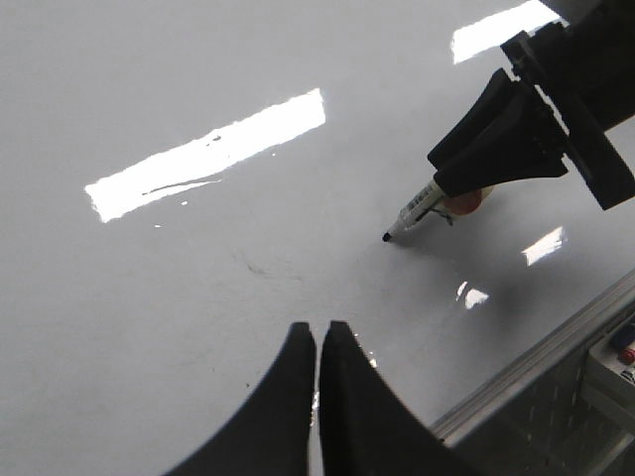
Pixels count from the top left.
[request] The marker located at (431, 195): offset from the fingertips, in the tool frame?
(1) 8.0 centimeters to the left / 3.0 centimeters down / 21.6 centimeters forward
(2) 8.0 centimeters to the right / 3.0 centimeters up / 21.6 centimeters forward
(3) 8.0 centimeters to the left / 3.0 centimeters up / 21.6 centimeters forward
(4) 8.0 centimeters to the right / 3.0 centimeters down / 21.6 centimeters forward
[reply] (4)
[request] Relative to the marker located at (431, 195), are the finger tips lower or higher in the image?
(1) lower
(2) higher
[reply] (1)
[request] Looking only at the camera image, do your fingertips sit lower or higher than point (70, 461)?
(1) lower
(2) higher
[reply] (2)
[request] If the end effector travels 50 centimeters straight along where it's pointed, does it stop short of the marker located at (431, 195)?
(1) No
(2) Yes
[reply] (1)
